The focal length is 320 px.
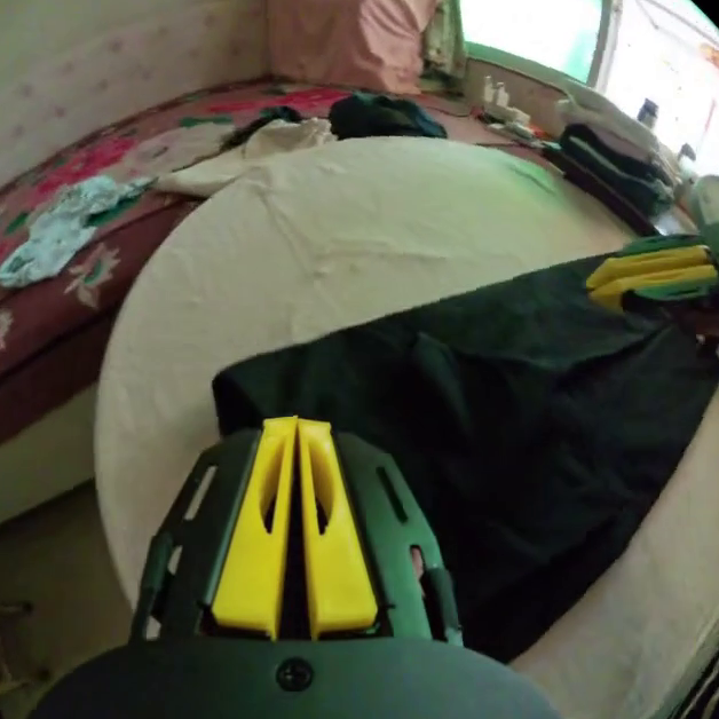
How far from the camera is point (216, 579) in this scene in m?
0.05

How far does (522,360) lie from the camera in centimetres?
29.9

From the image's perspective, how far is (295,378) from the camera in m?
0.26

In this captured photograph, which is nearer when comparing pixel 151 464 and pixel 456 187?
pixel 151 464

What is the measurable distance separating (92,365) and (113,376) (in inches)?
11.19

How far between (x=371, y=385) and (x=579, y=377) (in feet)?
0.74

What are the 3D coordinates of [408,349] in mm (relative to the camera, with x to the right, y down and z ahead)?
(44, -9, 293)

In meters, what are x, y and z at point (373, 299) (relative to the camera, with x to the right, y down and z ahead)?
(0.015, -0.062, 0.333)

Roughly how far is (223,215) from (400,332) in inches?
12.40

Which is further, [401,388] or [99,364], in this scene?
[99,364]

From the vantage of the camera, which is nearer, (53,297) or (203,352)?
(203,352)

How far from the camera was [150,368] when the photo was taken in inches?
10.44

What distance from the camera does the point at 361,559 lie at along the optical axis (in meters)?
0.07

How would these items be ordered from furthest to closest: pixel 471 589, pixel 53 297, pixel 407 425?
pixel 53 297
pixel 407 425
pixel 471 589

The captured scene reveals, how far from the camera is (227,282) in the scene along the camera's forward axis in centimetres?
33.7

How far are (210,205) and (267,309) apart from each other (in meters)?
0.27

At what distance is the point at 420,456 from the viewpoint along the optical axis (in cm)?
23.3

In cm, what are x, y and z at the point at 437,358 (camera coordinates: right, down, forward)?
(7.1, -0.2, 29.1)

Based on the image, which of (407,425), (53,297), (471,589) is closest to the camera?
(471,589)

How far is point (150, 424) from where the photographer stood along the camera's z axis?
23.2 cm

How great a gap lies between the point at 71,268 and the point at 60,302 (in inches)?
3.82

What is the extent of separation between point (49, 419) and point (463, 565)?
738mm

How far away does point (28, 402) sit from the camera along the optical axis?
37.7 cm
